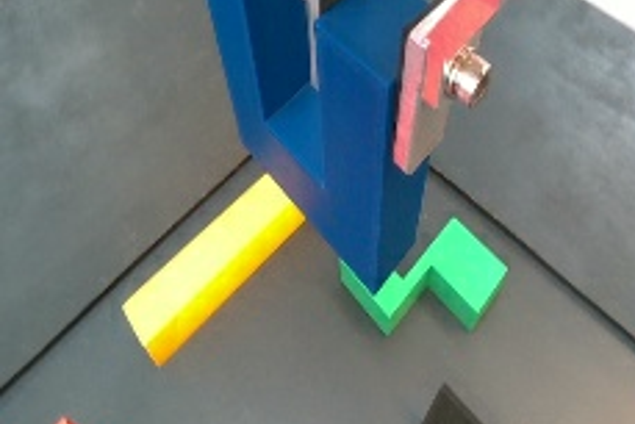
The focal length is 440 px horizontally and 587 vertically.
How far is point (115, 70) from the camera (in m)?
0.404
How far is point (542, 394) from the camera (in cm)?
35.7
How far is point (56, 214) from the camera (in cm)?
37.9
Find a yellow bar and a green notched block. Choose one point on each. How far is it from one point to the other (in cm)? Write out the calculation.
Yellow bar: pixel (209, 270), depth ≈ 37.6 cm
Green notched block: pixel (456, 267), depth ≈ 38.0 cm
Gap across the image ≈ 21.5 cm
Depth gap = 38.0 - 37.6 = 0.4 cm
Total distance = √(gap across the image² + depth gap²) = √(21.5² + 0.4²) = 21.5 cm
